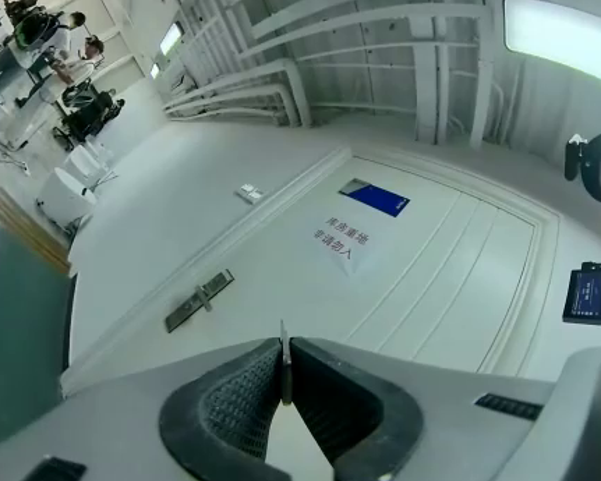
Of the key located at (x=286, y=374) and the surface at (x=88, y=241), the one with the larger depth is the surface at (x=88, y=241).
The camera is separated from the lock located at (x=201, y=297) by 72.1 centimetres.
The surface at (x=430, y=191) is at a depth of 79.6 centimetres.
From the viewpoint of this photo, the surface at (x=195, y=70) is 261.4 centimetres away.
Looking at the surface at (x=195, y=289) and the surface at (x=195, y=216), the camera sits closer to the surface at (x=195, y=289).
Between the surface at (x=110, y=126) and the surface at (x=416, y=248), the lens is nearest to the surface at (x=416, y=248).
